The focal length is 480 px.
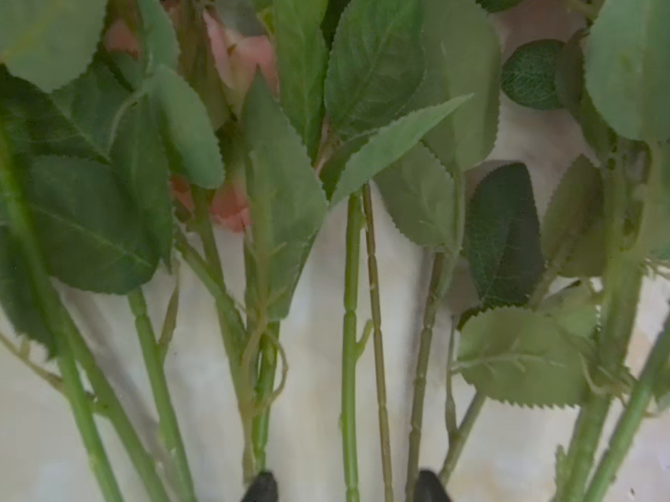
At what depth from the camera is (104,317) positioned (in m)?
0.169

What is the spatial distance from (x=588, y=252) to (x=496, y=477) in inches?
3.82

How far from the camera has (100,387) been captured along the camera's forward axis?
156 millimetres

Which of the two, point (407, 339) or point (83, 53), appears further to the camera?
point (407, 339)

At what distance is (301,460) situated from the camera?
0.183 meters

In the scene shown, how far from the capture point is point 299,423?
184mm

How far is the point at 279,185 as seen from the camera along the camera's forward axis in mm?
122

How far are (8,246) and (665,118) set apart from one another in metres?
0.187

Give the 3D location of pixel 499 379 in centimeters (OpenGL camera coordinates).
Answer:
(5.8, -4.2, -17.0)

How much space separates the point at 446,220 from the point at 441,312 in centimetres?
3.9

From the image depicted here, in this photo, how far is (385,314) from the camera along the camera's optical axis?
0.646 ft

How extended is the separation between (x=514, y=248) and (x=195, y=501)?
0.148 metres

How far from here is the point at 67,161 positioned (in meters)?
0.138

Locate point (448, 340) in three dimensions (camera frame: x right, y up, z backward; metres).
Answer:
(0.048, -0.035, -0.204)

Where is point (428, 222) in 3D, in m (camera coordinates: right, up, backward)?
(0.037, 0.011, -0.188)

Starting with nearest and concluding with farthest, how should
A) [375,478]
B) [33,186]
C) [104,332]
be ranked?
[33,186] → [104,332] → [375,478]

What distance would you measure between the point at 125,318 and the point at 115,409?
0.029 meters

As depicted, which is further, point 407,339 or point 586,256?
point 407,339

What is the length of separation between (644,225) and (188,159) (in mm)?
137

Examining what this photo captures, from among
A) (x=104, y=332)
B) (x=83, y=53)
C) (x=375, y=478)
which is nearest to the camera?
(x=83, y=53)

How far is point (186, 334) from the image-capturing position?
0.578ft

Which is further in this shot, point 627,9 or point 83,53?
point 627,9

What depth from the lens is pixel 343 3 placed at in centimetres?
14.2
